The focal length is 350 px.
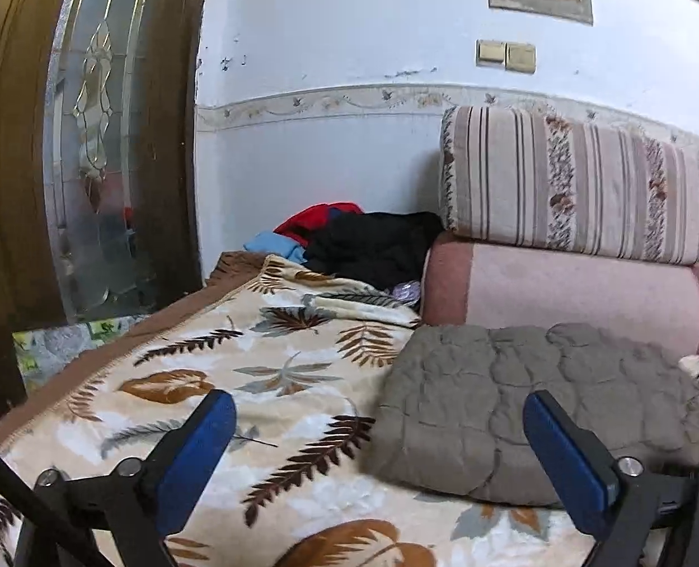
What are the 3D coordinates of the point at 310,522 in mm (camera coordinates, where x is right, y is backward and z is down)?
(-45, -289, 242)

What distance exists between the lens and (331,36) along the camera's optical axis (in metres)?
0.90

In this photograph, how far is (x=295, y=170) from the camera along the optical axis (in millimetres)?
1078

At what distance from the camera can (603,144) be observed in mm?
592

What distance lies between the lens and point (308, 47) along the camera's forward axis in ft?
3.06

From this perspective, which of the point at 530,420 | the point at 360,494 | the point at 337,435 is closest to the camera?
the point at 530,420

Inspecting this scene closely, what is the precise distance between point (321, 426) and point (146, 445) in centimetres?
24.4

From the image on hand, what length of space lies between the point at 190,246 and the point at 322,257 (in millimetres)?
594

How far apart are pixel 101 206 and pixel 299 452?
35.92 inches

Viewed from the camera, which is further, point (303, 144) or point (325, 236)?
point (303, 144)

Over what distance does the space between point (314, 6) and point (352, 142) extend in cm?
53.8

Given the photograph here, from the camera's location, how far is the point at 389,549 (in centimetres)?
26.1

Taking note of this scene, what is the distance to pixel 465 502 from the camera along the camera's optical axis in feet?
1.02

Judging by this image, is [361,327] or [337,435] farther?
[361,327]

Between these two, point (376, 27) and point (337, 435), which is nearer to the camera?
point (337, 435)

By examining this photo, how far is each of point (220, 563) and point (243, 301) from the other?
0.60 meters

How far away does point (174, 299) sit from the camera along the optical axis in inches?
44.89

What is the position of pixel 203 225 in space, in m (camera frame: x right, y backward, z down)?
(-0.548, -1.195, -0.219)

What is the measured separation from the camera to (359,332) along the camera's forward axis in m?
0.65

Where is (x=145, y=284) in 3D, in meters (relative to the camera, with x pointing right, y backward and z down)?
(-0.692, -1.017, 0.000)

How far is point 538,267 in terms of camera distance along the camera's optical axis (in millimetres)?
659

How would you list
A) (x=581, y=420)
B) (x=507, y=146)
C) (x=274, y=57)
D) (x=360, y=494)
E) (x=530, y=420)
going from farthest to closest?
(x=274, y=57) → (x=507, y=146) → (x=360, y=494) → (x=581, y=420) → (x=530, y=420)

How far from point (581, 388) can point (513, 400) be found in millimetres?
94
